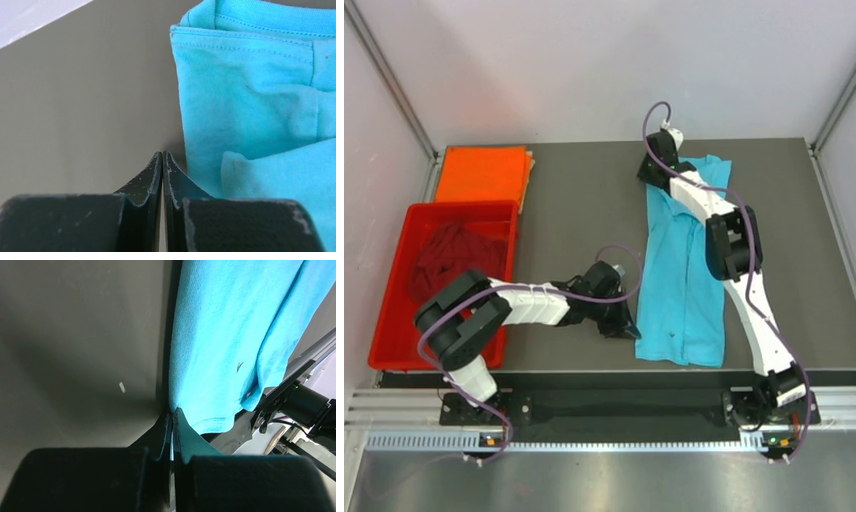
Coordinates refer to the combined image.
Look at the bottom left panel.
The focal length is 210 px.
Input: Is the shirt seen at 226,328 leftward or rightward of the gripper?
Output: right
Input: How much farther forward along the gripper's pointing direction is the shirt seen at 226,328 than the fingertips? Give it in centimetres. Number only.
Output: 3.4
